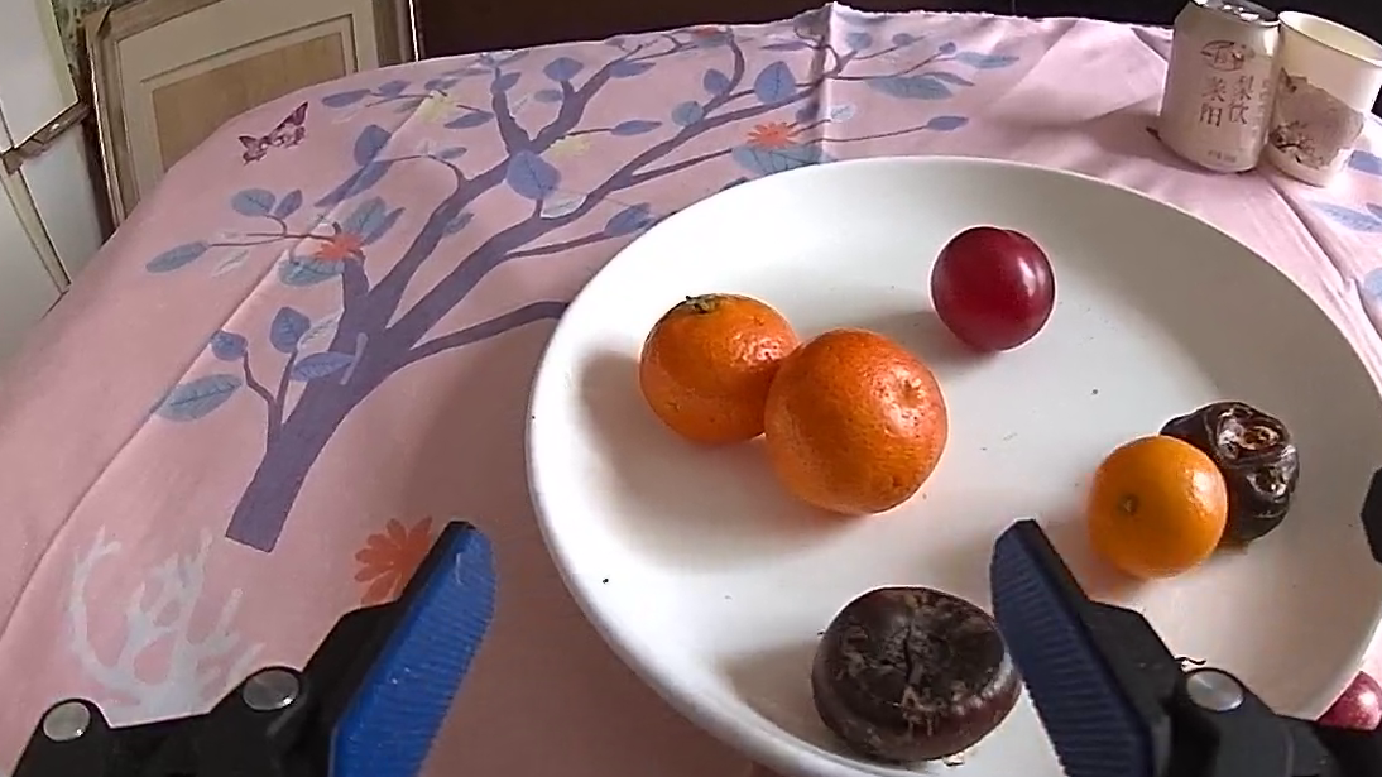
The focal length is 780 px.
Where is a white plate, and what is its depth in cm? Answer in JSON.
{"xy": [685, 554], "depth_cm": 19.3}
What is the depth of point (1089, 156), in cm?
37.4
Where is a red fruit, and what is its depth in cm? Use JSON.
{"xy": [993, 281], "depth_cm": 23.3}
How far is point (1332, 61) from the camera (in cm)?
29.9
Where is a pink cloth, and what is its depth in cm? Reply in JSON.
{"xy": [229, 446], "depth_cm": 24.1}
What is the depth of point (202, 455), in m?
0.237
